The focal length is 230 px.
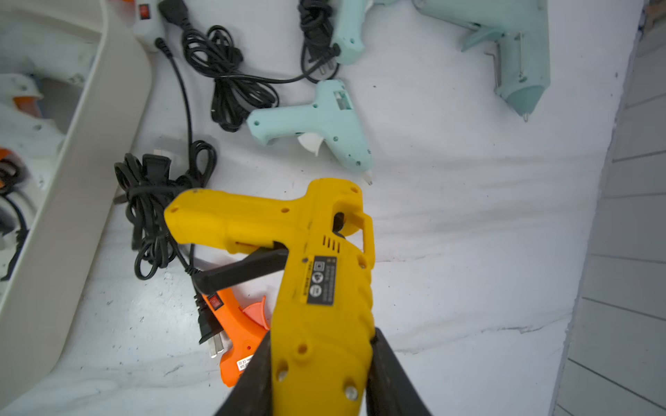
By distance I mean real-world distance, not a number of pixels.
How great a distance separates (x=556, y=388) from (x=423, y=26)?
43.7cm

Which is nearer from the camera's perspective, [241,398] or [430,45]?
[241,398]

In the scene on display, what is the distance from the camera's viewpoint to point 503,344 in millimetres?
273

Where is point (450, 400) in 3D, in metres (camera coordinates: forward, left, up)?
(0.263, -0.142, -0.203)

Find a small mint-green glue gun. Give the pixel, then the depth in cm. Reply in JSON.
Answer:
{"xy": [317, 122], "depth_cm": 23.0}

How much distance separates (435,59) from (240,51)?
0.227 metres

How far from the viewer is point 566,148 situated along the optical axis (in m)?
0.295

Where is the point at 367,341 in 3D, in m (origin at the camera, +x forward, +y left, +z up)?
(0.067, -0.012, -0.036)

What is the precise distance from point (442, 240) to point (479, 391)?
0.544 ft

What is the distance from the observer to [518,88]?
26.0 centimetres

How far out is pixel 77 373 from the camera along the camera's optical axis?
229mm

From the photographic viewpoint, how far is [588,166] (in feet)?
0.976

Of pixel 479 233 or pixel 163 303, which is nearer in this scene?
pixel 163 303

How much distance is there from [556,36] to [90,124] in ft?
1.724

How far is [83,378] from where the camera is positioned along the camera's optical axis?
9.02 inches

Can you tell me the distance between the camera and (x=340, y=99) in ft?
0.794

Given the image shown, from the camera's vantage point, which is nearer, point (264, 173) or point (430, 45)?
point (264, 173)

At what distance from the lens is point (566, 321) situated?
28.4 cm
